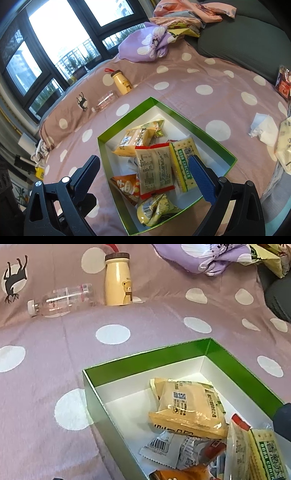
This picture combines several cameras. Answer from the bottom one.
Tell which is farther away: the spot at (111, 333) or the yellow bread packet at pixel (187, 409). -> spot at (111, 333)
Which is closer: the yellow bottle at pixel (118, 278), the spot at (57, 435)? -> spot at (57, 435)
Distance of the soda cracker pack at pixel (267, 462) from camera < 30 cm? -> yes
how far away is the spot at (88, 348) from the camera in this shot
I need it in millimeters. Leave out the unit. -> 417
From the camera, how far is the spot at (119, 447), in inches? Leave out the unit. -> 8.4
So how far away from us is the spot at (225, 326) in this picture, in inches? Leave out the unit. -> 22.4
